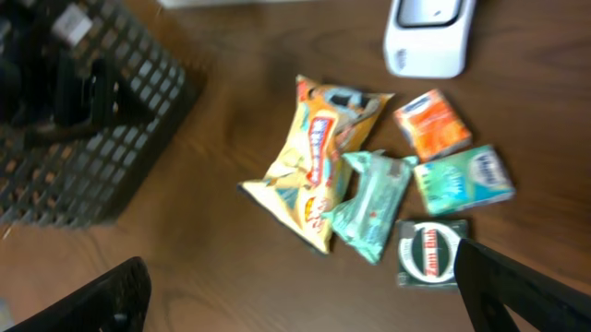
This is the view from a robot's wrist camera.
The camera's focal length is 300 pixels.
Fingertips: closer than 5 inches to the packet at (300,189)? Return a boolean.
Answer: False
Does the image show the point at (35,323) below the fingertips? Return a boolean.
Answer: True
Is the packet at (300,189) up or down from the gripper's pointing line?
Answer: Down
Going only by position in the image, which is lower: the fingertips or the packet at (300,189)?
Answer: The fingertips
